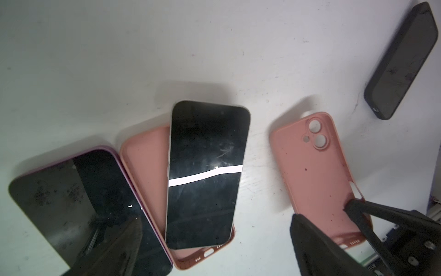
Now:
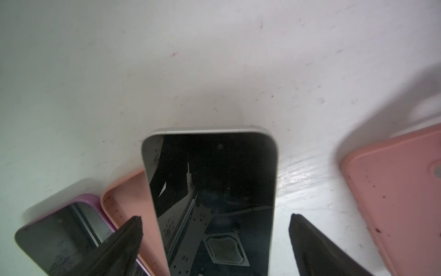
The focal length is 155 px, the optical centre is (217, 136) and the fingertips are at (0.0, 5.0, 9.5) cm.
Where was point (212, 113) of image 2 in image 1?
[210, 96]
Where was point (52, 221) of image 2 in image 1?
[64, 168]
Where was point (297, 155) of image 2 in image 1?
[253, 131]
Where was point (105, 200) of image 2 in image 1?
[120, 151]
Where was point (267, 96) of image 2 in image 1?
[242, 93]
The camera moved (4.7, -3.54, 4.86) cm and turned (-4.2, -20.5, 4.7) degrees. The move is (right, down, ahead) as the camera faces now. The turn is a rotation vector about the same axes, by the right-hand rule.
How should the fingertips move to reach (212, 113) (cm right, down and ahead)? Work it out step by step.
Match in image 1: (210, 96)
Lens distortion: small
Corrected for the turn = (210, 96) rotated by (4.2, 20.5, -4.7) degrees = (263, 80)
Disparity in x = 263 − 212 = 51 px
Pixels from centre = 263 − 217 = 46 px
Depth = (focal length × move right − pixels from centre × move ahead) ÷ disparity = (155 × 4.7 − 46 × 4.86) ÷ 51 = (728.5 − 223.56) ÷ 51 = 504.94 ÷ 51 = 9.9 cm
Right of the camera ≈ -0.3 cm
Down from the camera ≈ -1.3 cm
Offset = (right, down, depth) − fingertips = (-0.3, -1.3, 9.9) − (0.0, 5.0, 9.5) = (-0.3, -6.3, 0.4) cm
Is that point where the fingertips would close? no
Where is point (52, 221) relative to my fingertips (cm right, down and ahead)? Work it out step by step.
Match in image 1: (64, 168)
Lens distortion: small
Corrected for the turn = (64, 168) rotated by (4.2, 20.5, -4.7) degrees = (150, 158)
Disparity in x = 150 − 52 = 98 px
Pixels from centre = 150 − 217 = -67 px
Depth = (focal length × move right − pixels from centre × move ahead) ÷ disparity = (155 × 4.7 − (-67) × 4.86) ÷ 98 = (728.5 − (-325.62)) ÷ 98 = 1054.12 ÷ 98 = 10.8 cm
Right of the camera ≈ -11.5 cm
Down from the camera ≈ 5.6 cm
Offset = (right, down, depth) − fingertips = (-11.5, 5.6, 10.8) − (0.0, 5.0, 9.5) = (-11.5, 0.6, 1.3) cm
Is that point where the fingertips would close? no
